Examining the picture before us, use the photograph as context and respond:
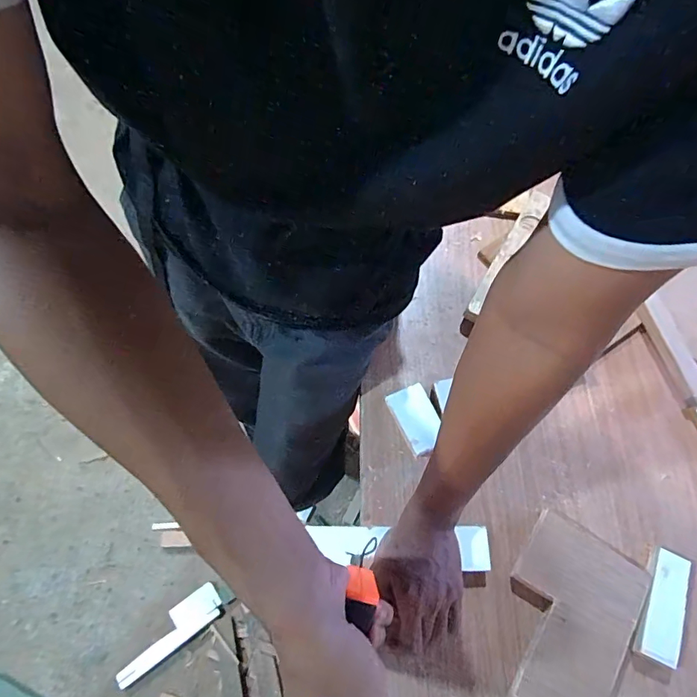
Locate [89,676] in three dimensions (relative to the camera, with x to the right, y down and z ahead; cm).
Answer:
(-59.2, 75.5, 95.5)

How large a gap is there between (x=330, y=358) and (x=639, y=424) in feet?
1.29

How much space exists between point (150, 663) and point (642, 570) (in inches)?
41.22

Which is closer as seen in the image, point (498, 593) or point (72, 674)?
point (498, 593)

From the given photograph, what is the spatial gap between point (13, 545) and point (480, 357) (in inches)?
52.17

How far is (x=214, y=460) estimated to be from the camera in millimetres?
238

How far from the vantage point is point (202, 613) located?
102.5 centimetres

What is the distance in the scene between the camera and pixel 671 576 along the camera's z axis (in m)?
0.47

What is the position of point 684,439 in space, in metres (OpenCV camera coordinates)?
(0.413, 0.115, 0.558)

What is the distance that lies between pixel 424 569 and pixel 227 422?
0.894 feet

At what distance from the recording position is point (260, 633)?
1021 millimetres

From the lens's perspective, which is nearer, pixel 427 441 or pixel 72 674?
pixel 427 441

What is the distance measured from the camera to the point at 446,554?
0.43 m

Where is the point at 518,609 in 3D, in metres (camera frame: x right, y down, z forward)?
(0.178, 0.275, 0.453)

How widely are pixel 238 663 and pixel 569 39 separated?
1.24 meters

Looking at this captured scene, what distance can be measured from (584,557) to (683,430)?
0.22 meters

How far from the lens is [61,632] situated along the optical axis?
1.00 meters

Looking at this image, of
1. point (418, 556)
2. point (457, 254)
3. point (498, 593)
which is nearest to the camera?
point (418, 556)

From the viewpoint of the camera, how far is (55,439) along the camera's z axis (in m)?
1.25

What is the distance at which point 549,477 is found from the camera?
53.0 cm

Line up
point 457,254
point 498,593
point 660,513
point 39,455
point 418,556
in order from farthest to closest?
point 39,455
point 457,254
point 660,513
point 498,593
point 418,556

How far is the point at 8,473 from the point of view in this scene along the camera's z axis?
3.918 feet

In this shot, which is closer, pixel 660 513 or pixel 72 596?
pixel 660 513
